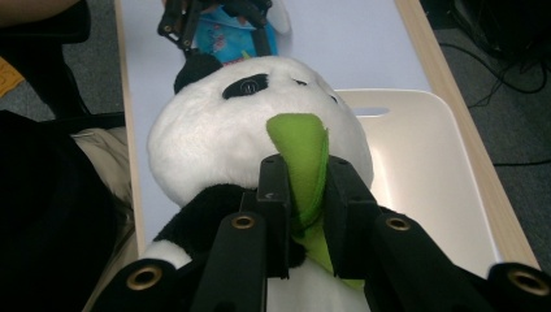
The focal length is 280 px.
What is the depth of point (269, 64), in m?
0.171
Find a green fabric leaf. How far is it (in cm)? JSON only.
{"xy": [302, 170], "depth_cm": 9.7}
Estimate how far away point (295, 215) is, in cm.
9.6
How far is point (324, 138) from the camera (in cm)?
11.0
